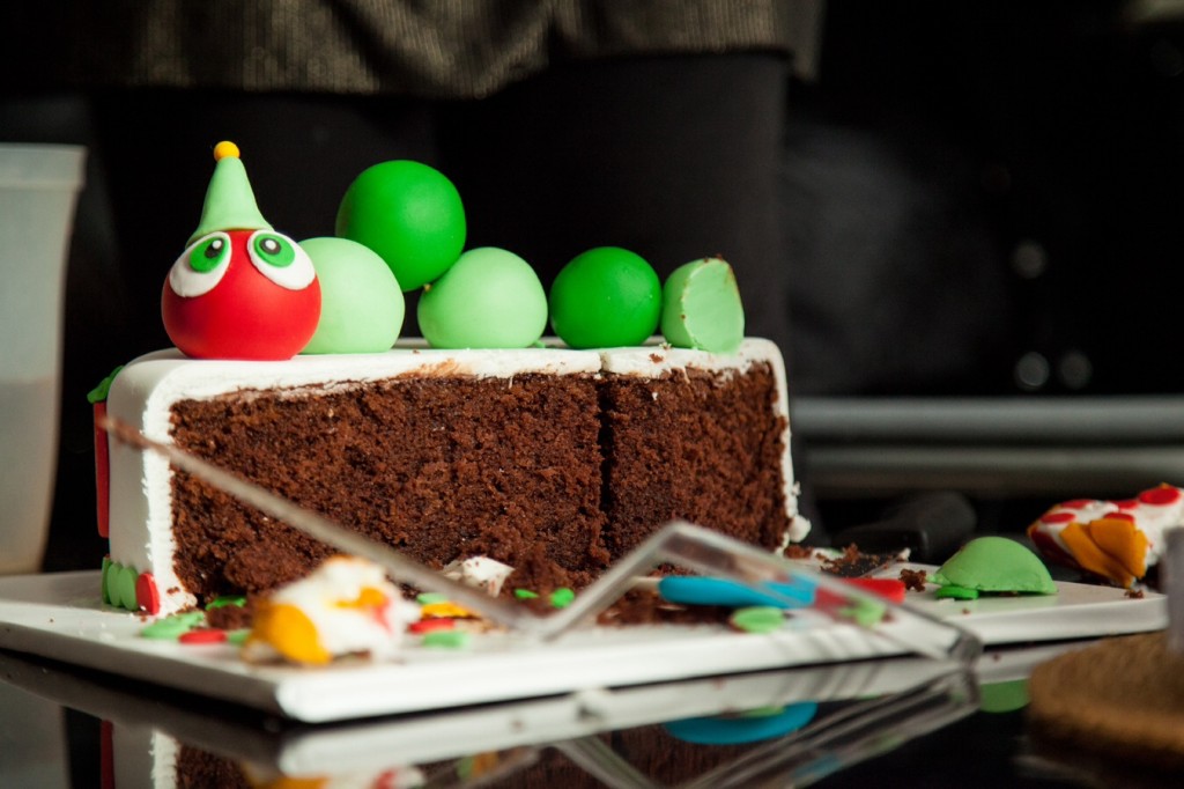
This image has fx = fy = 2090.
- Looking at this photo, is the chocolate cake slice near column 445, row 458 or the spot at column 565, row 56 farther from where the picture was taken? Reply in plain English.
- I think the spot at column 565, row 56.
- Camera distance of the green cone party hat near column 229, row 197? Reply in plain English.
- 27.9 inches.
- So how far away from us is the green fondant ball near column 405, row 219 in this picture? Reply in plain English.
- Maybe 30.0 inches.
- Tell me how far into the scene the red fondant caterpillar head near column 239, row 280 sits, measured from the camera. Reply in plain English.
- Roughly 27.2 inches from the viewpoint.
- Estimate depth: the red fondant decoration near column 243, row 312. Reply in plain English.
- Roughly 27.1 inches from the viewpoint.
- Could you check if the spot at column 379, row 448 is closer to the camera than 70 inches? True or false?
- true
- Taking 20 inches as the threshold, is the spot at column 604, row 103 beyond it from the camera? True or false?
- true
